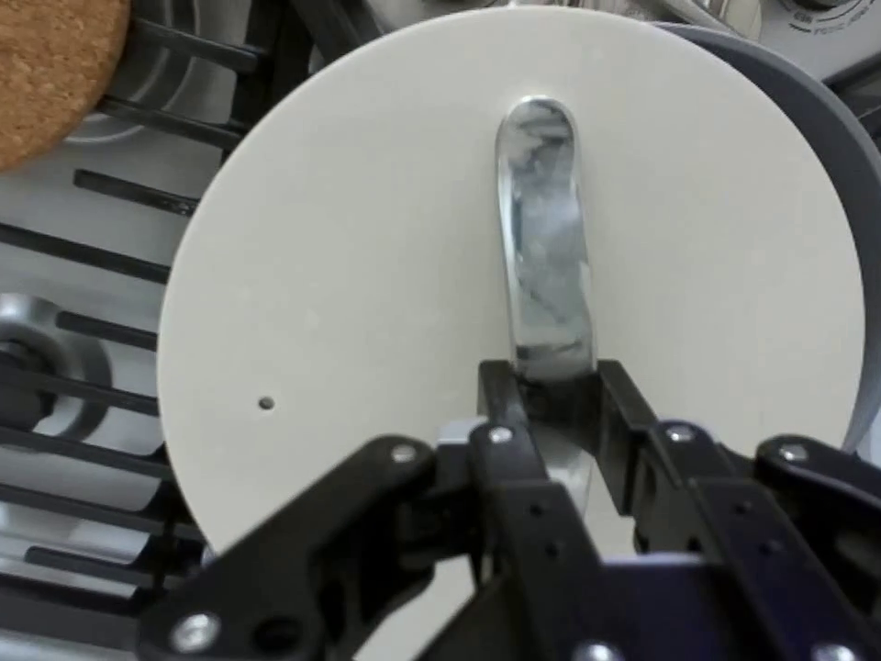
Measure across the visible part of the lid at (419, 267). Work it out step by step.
Physical size ≈ 17.7 cm
Edges: (162, 312), (838, 196)
Size in the image = √((838 - 162)² + (312 - 196)²) = 686 px
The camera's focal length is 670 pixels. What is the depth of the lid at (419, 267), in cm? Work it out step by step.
Distance = focal length × physical size / size in the image = 670 × 17.7 / 686 = 17.3 cm
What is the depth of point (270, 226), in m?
0.172
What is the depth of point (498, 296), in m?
0.178
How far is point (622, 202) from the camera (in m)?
0.172
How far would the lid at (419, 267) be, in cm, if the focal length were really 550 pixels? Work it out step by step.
Distance = focal length × physical size / size in the image = 550 × 17.7 / 686 = 14.2 cm
